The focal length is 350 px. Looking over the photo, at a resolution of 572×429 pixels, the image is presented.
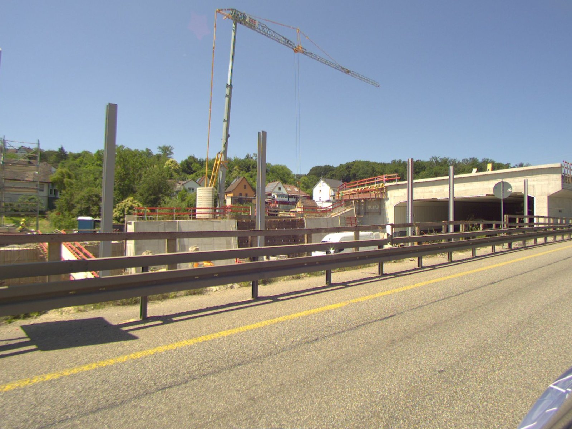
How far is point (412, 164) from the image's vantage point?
62.5ft

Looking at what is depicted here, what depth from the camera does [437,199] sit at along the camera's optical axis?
49.4m

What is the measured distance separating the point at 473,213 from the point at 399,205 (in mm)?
13033

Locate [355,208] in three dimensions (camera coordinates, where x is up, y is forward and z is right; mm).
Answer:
(850, 49684, 9570)

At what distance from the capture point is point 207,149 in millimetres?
46373

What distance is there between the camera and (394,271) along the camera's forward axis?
938 centimetres

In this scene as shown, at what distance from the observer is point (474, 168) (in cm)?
4357

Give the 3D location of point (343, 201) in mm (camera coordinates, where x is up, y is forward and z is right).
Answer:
(1940, 54546, 8754)

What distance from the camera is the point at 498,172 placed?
38.8 meters

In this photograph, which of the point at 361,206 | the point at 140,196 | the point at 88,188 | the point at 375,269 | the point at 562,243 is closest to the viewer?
the point at 375,269

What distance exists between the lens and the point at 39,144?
31.2 m

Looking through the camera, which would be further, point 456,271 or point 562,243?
point 562,243

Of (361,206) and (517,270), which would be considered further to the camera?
(361,206)

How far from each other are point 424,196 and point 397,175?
177 inches

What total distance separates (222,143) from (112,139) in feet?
131

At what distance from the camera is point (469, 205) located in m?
63.1

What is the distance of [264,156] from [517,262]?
8.74 m

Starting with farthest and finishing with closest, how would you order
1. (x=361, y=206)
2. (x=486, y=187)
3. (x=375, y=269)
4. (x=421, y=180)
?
1. (x=361, y=206)
2. (x=421, y=180)
3. (x=486, y=187)
4. (x=375, y=269)

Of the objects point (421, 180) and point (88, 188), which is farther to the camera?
point (88, 188)

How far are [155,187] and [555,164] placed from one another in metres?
59.2

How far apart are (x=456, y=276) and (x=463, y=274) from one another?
69cm

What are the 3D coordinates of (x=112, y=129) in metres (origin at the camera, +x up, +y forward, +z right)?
(2.11, 9.02, -4.48)

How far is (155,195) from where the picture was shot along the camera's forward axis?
217 ft
